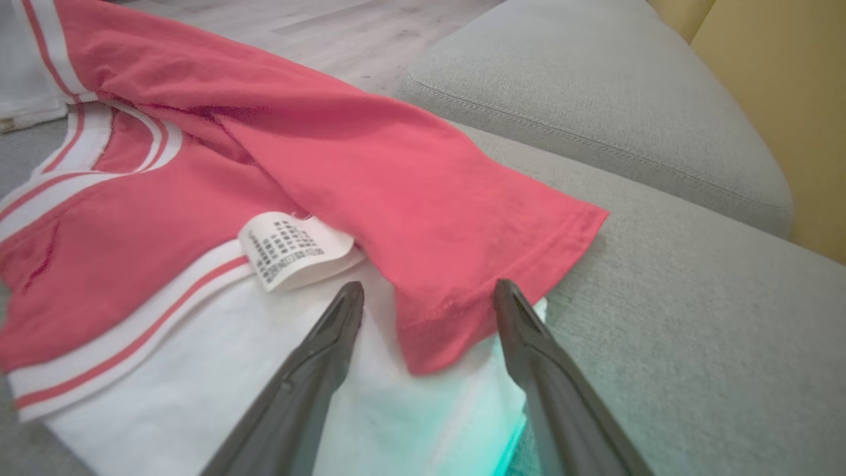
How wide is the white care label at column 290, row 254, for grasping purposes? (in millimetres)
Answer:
Approx. 29 millimetres.
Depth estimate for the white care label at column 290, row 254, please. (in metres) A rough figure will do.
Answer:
Approx. 0.10 metres.
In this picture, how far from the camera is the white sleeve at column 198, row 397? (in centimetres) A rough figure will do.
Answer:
Approx. 9 centimetres.
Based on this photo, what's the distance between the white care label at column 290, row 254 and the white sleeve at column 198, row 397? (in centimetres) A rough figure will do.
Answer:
Approx. 5 centimetres.
